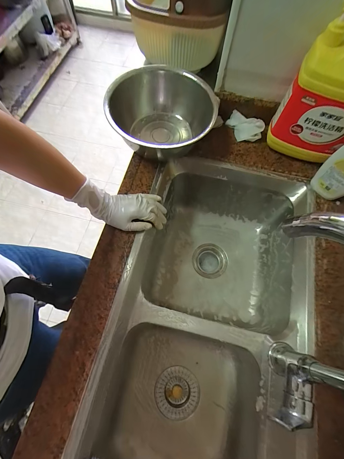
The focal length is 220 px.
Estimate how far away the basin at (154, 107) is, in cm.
55.2
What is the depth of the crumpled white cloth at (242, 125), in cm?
59.4
